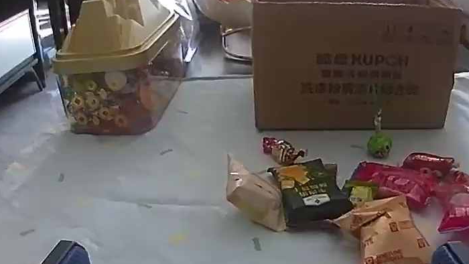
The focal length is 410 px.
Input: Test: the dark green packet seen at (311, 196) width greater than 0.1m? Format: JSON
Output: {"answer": false}
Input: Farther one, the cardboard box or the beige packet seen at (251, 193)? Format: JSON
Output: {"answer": "cardboard box"}
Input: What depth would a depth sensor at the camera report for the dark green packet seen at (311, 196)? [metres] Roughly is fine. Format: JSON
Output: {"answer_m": 0.33}
